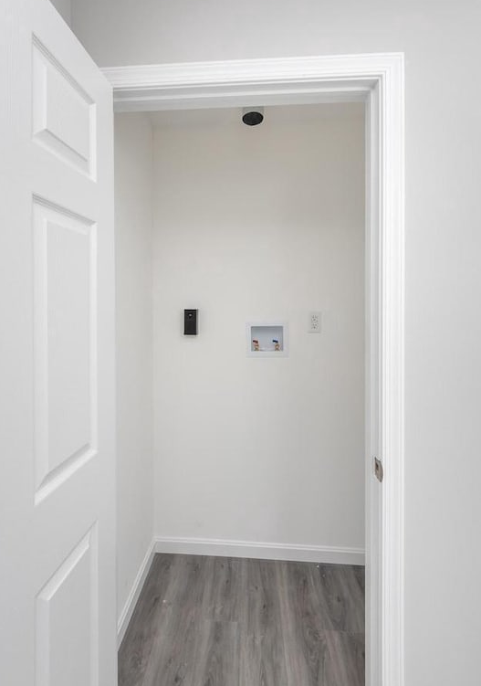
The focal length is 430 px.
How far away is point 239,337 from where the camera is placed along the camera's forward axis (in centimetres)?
246

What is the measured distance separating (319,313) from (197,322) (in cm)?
70

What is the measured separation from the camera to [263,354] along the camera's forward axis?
245 cm

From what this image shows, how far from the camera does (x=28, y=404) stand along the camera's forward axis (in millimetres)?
783

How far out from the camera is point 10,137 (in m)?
0.72

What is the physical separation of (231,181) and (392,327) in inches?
61.4

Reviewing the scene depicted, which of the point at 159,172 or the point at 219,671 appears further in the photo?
the point at 159,172

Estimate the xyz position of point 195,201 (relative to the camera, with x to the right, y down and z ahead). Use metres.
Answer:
(-0.26, -0.81, 2.45)

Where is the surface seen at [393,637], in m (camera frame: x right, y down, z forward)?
(0.44, 0.84, 1.22)

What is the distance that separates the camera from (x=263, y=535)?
2.50 metres

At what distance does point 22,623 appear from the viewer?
0.77 m

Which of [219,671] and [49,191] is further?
[219,671]

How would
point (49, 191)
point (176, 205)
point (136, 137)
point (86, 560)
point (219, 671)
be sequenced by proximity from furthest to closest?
point (176, 205) → point (136, 137) → point (219, 671) → point (86, 560) → point (49, 191)

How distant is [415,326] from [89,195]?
0.95m

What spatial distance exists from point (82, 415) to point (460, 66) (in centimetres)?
138

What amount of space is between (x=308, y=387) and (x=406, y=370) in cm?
121

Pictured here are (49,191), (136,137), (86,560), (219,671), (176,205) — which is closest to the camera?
(49,191)

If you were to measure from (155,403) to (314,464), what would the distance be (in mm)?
988

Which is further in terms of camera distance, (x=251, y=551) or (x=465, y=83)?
(x=251, y=551)

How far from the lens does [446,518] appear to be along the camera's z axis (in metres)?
1.24

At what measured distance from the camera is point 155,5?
126 cm

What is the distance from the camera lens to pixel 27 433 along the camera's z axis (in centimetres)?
78

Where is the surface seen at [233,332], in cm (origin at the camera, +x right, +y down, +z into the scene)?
(-4, -6, 246)
